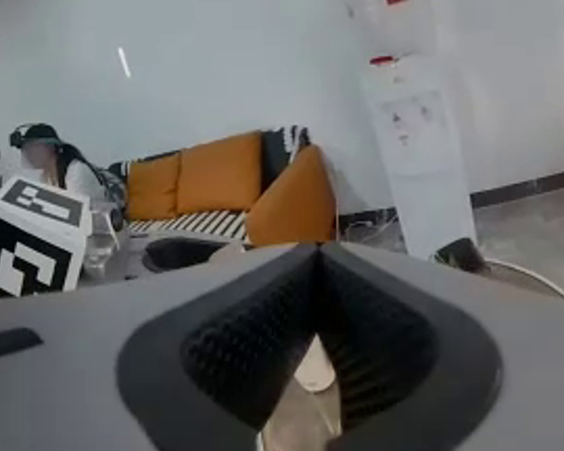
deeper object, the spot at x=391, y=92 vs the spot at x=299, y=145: the spot at x=299, y=145
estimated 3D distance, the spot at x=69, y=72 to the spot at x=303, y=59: 1.86 m
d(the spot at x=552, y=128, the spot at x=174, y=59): 2.00 m
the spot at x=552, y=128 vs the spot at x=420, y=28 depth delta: 0.19 m
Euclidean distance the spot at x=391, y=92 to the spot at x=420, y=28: 0.28 m
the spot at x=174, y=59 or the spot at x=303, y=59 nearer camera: the spot at x=303, y=59
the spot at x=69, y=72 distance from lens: 1.98 m
